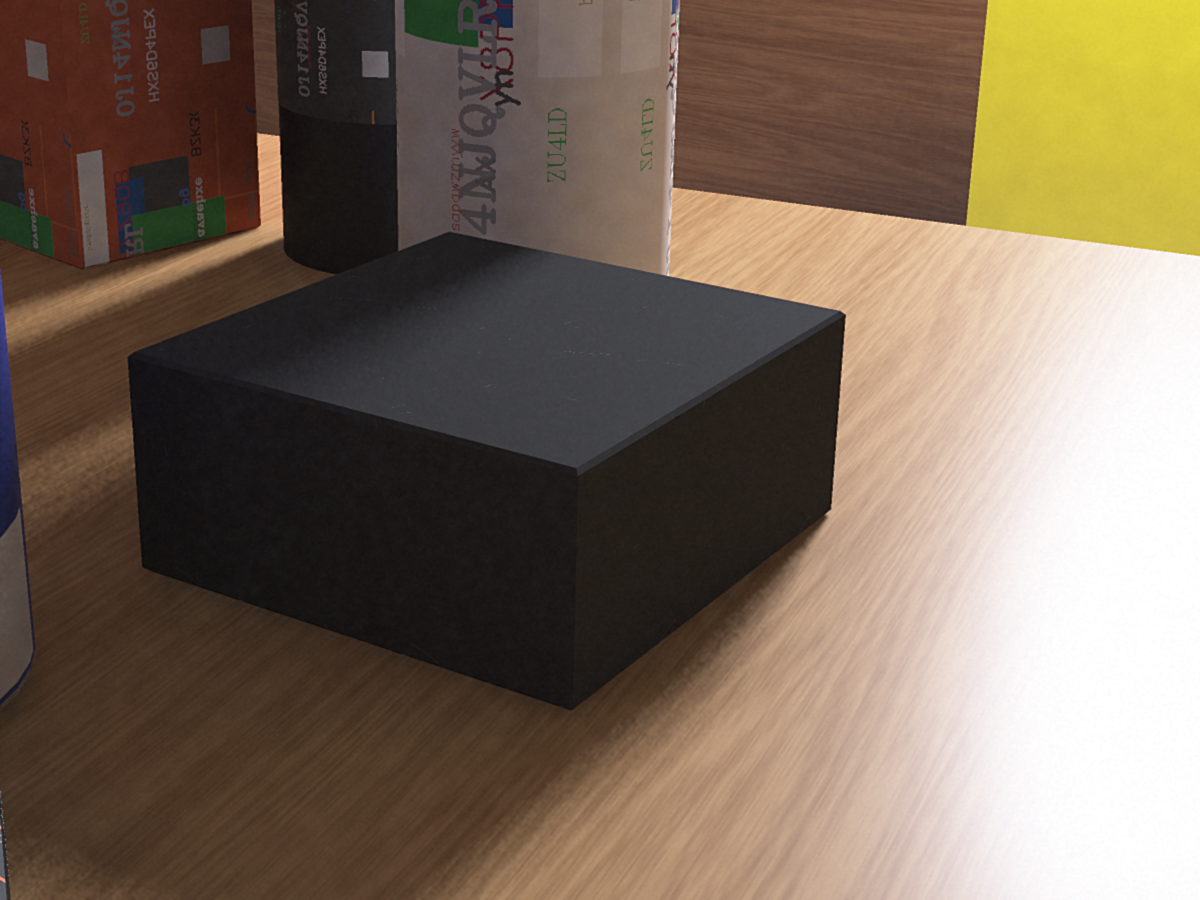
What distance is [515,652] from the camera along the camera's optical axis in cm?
30.6

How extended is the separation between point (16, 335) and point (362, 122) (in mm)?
99

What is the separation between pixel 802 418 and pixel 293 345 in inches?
3.58

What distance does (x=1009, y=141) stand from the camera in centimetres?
220.1

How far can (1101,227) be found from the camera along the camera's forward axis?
2194 mm

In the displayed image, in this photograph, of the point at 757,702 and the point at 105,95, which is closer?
the point at 757,702

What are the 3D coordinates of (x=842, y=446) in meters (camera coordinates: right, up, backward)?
(0.050, 0.001, -0.408)

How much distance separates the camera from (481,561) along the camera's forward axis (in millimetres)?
304

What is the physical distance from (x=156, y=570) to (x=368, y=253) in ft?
0.576

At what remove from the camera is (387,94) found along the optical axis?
1.601ft

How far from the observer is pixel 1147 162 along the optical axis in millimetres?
2150

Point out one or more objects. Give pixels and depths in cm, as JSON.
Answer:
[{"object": "box", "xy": [488, 455], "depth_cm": 29.6}]

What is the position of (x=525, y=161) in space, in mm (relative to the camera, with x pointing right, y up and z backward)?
(-16, 62, -423)

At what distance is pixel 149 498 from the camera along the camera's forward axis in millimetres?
339

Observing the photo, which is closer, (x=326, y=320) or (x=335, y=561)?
(x=335, y=561)

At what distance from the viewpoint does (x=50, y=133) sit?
19.64 inches

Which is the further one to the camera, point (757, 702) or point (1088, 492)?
point (1088, 492)

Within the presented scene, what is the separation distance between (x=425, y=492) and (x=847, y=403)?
0.494ft
